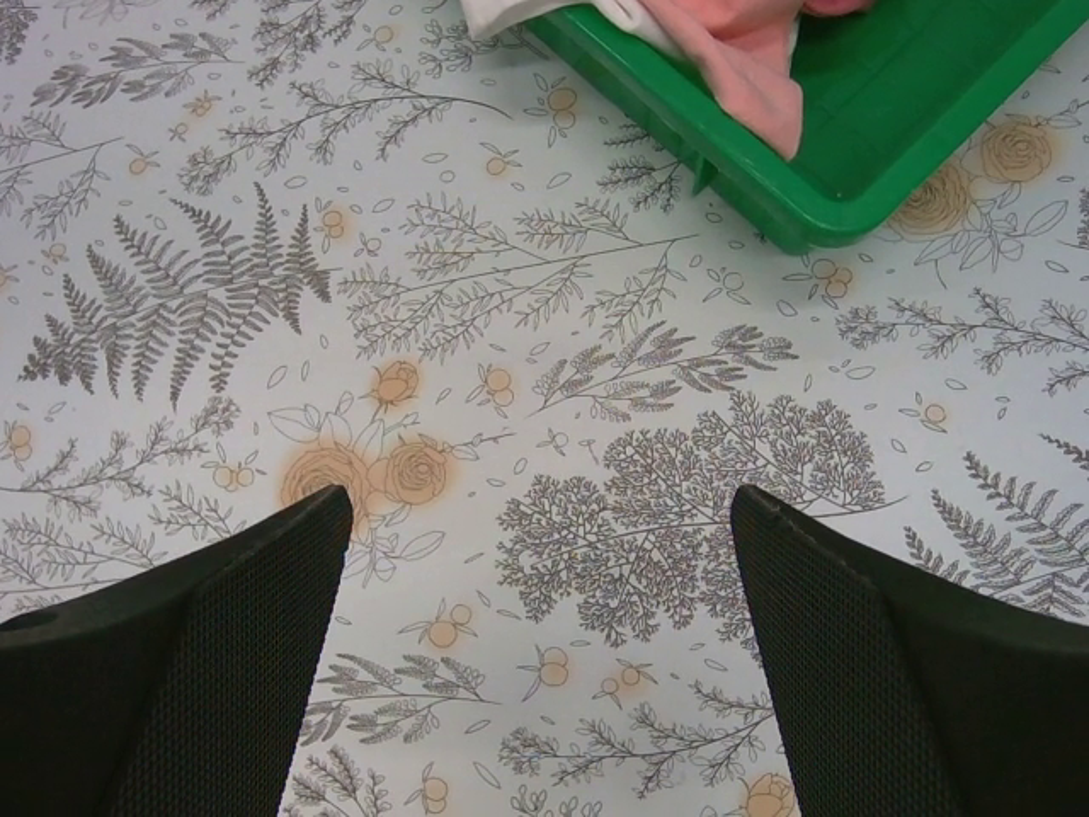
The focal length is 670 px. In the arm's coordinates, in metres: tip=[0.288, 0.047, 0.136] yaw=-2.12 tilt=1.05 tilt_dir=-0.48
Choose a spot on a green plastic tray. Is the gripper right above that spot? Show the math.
Green plastic tray: pixel (902, 77)
Where the gripper would land: (582, 515)
Offset right in the image: about 0.139 m
Offset up in the image: about 0.183 m
Image right, in the arm's axes = (cos(yaw), sin(yaw)) = (cos(-2.12), sin(-2.12)) = (-0.522, -0.853)
Image up, in the arm's axes = (-sin(yaw), cos(yaw)) = (0.853, -0.522)
Move = offset right * image right + offset up * image up = 0.139 * (-0.522, -0.853) + 0.183 * (0.853, -0.522) = (0.084, -0.214) m
Target = tip + move = (0.288, 0.047) + (0.084, -0.214) = (0.372, -0.167) m
Distance to move = sqrt(0.084^2 + (-0.214)^2) = 0.230 m
Lined up (within 0.02 m)? 0.230 >= 0.02, so no
